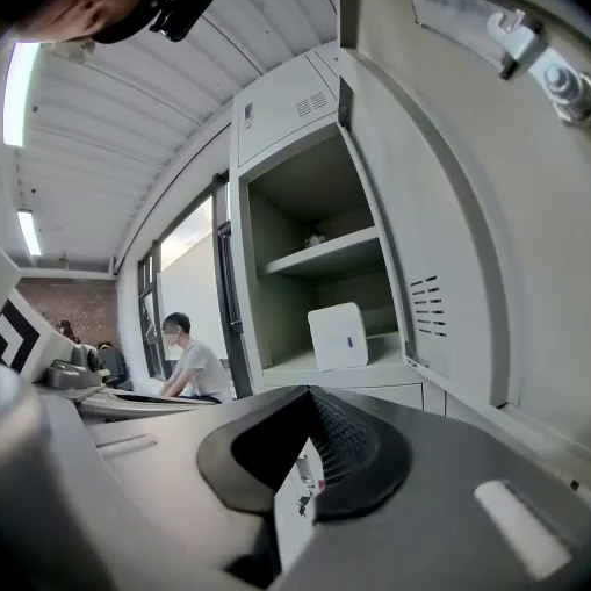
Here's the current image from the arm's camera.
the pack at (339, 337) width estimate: 7.6 centimeters
